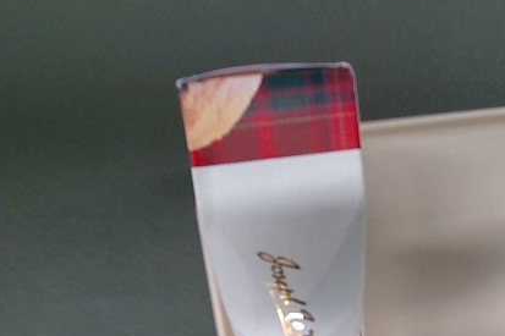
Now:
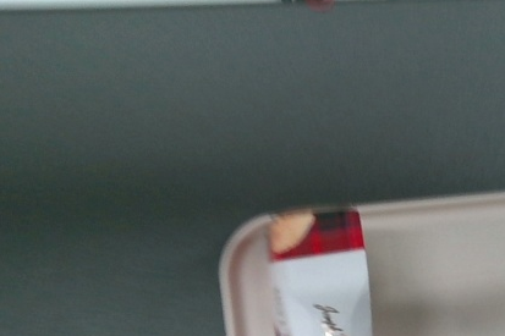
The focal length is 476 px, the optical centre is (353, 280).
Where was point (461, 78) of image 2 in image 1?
out of view
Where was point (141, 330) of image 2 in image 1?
[105, 281]
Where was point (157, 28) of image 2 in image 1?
out of view
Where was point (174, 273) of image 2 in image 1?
[140, 211]
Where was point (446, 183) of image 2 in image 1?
[467, 94]
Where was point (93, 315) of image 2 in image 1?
[46, 265]
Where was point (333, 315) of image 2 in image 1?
moved
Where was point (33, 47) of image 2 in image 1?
out of view
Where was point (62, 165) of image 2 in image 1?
out of view
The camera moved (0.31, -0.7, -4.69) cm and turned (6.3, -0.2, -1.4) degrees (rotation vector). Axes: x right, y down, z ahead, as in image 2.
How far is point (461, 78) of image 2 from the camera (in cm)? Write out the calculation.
Match in image 1: out of view, so can't triangulate
Depth ≈ 31.7 cm
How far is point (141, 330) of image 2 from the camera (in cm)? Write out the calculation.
Match in image 1: (105, 281)
Lens distortion: small
Without the rotation = (105, 281) rotated by (-6.3, 0.2, 1.4) degrees = (105, 327)
Disparity in x = 105 - 141 = -36 px
Pixels from centre = 105 - 353 = -248 px
Depth = (focal length · move right - pixels from centre · move ahead) / disparity = (476 · 0.31 - (-248) · (-4.69)) / (-36) = (147.56 - 1163.12) / (-36) = -1015.56 / (-36) = 28.2 cm
